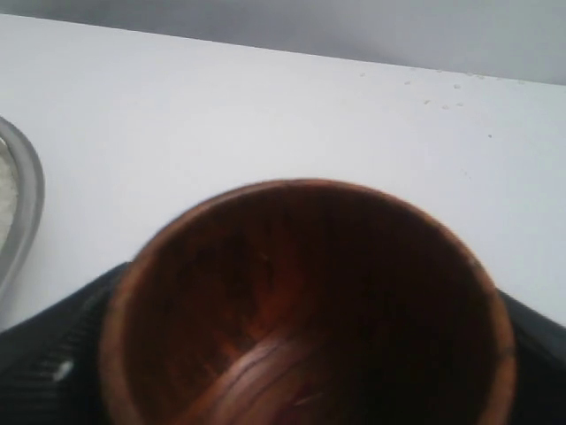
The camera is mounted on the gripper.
Does the spot at column 22, row 101 sit beyond the 0.2 metres mark from the camera? Answer: Yes.
Does the spot at column 306, row 69 sit beyond the 0.1 metres mark from the camera? Answer: Yes.
Does the spot at column 508, row 205 sit beyond the 0.5 metres mark from the camera? Answer: No.
